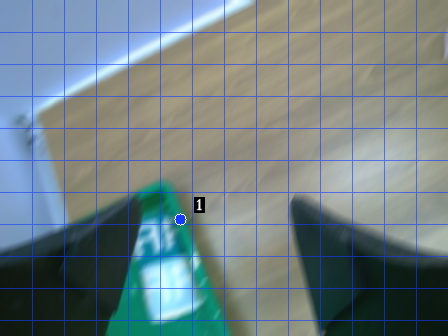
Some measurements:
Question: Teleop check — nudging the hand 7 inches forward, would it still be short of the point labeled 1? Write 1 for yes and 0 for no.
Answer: 0

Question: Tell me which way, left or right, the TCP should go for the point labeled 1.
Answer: left

